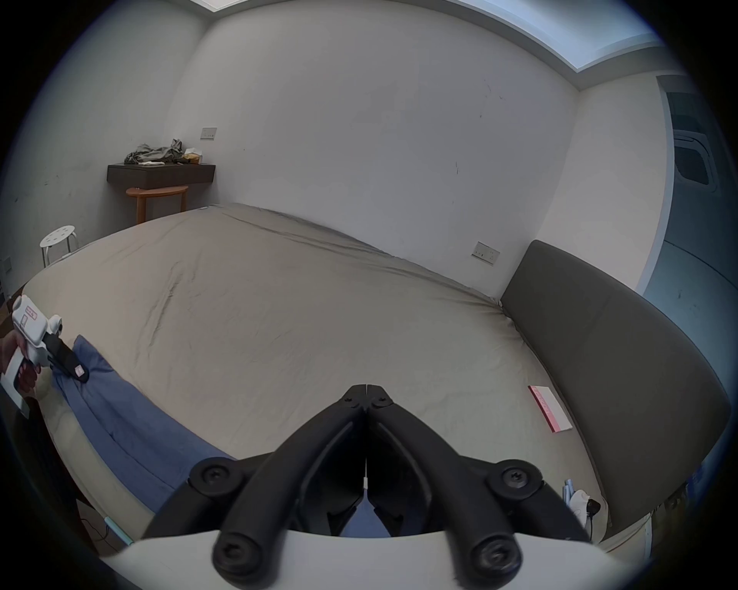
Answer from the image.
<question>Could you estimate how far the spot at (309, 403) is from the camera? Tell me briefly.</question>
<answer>I'd say 14.0 in.</answer>
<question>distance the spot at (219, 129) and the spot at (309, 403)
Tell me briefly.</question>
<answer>About 74.3 in apart.</answer>
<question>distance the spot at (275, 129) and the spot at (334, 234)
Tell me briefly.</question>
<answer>Approximately 33.2 in.</answer>
